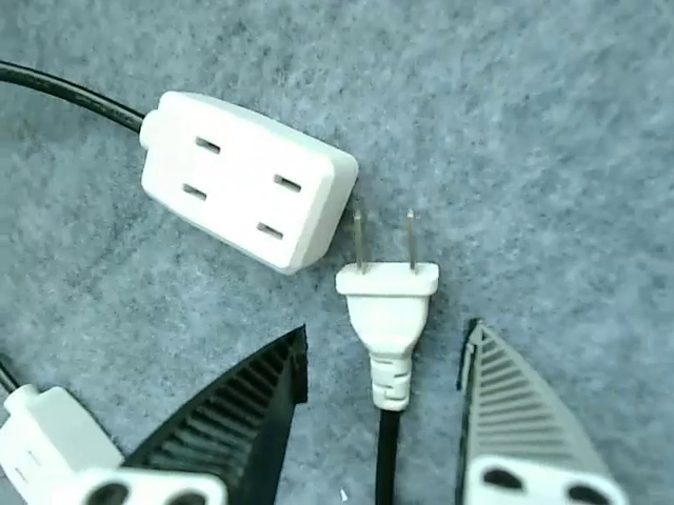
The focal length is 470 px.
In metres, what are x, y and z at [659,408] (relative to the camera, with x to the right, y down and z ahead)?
(0.076, 0.037, 0.112)

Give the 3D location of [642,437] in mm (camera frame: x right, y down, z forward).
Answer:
(74, 45, 116)

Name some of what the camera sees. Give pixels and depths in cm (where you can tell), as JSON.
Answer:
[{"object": "white socket block", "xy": [248, 179], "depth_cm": 10.8}, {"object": "white plug", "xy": [388, 300], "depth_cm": 11.7}, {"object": "black cord", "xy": [387, 463]}, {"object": "thick black lead", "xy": [63, 89], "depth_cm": 13.8}]

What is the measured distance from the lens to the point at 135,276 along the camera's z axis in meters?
0.155

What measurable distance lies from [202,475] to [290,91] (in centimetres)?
8.7

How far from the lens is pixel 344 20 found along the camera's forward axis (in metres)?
0.109

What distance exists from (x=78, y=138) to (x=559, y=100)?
0.135 m

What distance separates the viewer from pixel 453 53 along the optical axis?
104 millimetres

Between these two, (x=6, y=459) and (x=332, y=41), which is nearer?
(x=332, y=41)

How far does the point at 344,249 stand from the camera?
0.416ft

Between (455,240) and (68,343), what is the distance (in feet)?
0.473

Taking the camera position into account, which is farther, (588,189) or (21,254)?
(21,254)

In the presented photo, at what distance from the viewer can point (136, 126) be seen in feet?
0.437

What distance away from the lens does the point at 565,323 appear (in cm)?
11.4

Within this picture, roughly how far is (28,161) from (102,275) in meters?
0.044

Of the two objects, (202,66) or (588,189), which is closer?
(588,189)

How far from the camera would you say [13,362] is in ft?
0.616

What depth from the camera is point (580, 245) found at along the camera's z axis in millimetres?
108
